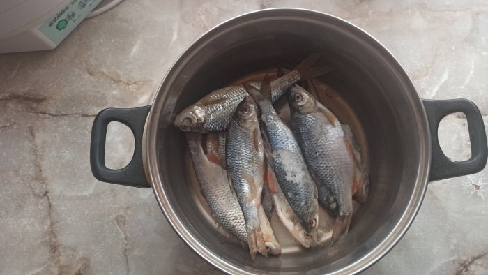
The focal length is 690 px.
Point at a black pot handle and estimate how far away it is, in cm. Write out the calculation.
Pixel: (475, 138)
Edges: (452, 99), (460, 175)
Size in pixels = sqrt((460 - 452)^2 + (175 - 99)^2) = 76 px
True size ≈ 6.3 cm
Depth = focal length * true size / size in pixels = 690 * 6.3 / 76 = 57.2 cm
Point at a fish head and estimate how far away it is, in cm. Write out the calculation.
Pixel: (191, 119)
Edges: (174, 125), (206, 113)
Size in pixels = sqrt((206 - 174)^2 + (125 - 113)^2) = 34 px
True size ≈ 3.0 cm
Depth = focal length * true size / size in pixels = 690 * 3.0 / 34 = 60.9 cm
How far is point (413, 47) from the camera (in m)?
0.700
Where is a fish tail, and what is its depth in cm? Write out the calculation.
Pixel: (311, 68)
Edges: (295, 70), (331, 67)
Size in pixels = sqrt((331 - 295)^2 + (70 - 67)^2) = 36 px
True size ≈ 3.5 cm
Depth = focal length * true size / size in pixels = 690 * 3.5 / 36 = 67.1 cm
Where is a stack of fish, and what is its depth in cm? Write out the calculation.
Pixel: (273, 160)
Edges: (199, 100), (350, 222)
Size in pixels = sqrt((350 - 199)^2 + (222 - 100)^2) = 194 px
True size ≈ 17.9 cm
Depth = focal length * true size / size in pixels = 690 * 17.9 / 194 = 63.7 cm
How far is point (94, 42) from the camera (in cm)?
70.4
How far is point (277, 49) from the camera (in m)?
0.651
